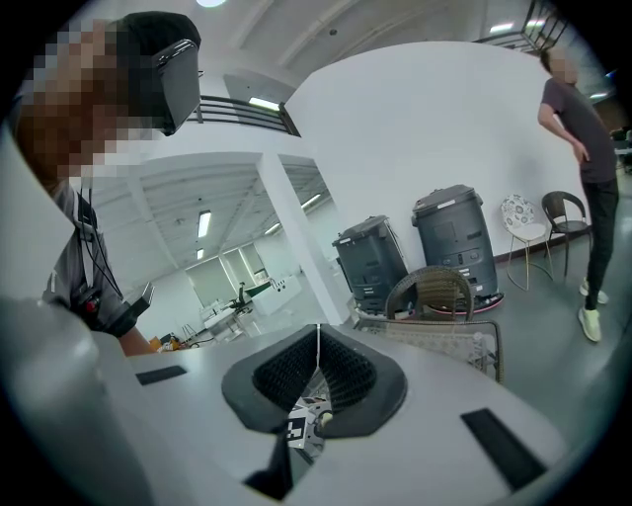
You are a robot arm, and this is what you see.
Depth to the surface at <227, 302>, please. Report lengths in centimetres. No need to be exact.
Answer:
516 cm
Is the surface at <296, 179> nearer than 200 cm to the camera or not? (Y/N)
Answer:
N
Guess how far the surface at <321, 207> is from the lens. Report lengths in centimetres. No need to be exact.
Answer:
543 cm
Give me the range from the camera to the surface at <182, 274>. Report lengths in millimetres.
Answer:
4319 mm
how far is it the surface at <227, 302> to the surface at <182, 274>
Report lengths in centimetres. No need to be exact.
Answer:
202 cm
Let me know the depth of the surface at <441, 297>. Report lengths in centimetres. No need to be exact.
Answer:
77 cm
